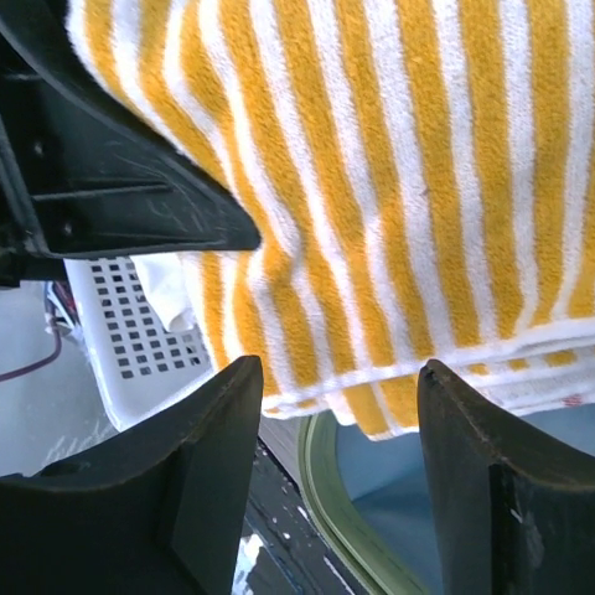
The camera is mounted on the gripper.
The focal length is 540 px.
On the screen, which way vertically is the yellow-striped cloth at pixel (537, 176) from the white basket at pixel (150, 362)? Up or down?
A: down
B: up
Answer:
B
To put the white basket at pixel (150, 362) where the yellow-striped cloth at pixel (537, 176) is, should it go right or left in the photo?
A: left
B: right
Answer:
B
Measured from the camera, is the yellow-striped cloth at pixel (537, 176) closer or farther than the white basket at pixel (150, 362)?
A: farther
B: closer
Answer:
B
